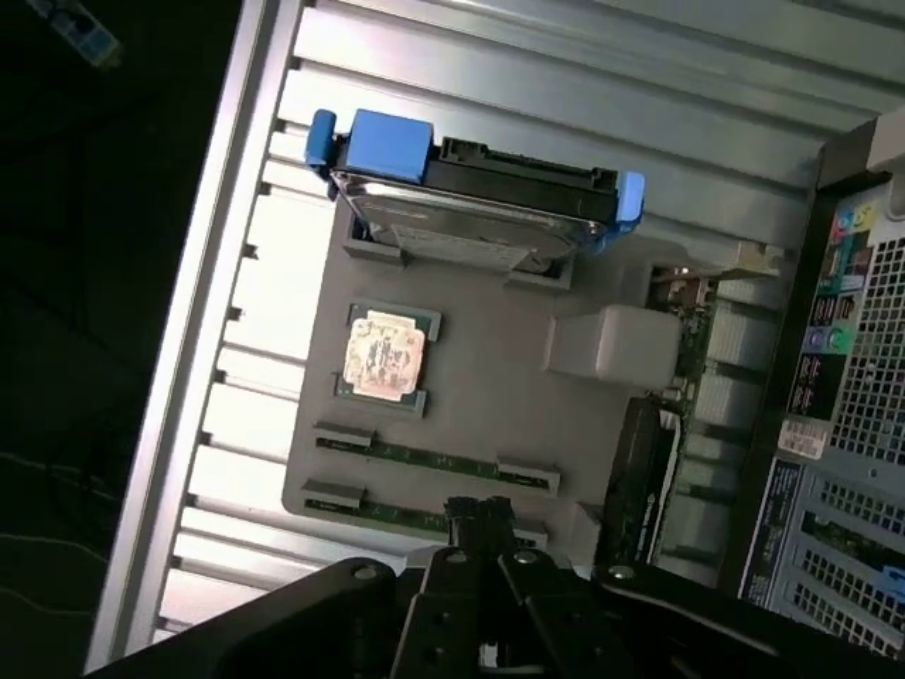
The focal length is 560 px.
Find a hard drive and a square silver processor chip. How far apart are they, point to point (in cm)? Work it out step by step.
Hard drive: pixel (457, 201), depth: about 19.3 cm
Square silver processor chip: pixel (385, 350), depth: about 32.4 cm
Offset in the image plane: about 6.6 cm
Depth offset = 32.4 - 19.3 = 13.1 cm
Distance = sqrt(offset in the image plane^2 + depth offset^2) = sqrt(6.6^2 + 13.1^2) = 14.7 cm
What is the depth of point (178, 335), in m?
0.341
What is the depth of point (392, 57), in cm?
34.3
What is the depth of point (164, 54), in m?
1.161
